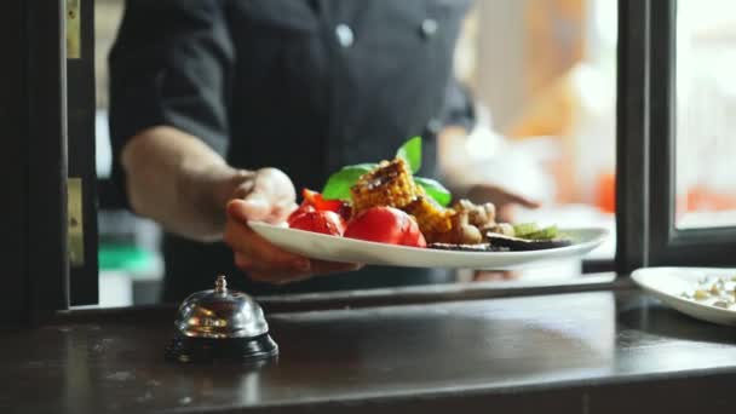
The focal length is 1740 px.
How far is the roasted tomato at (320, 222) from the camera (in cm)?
135.3
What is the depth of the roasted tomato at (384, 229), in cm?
133.7
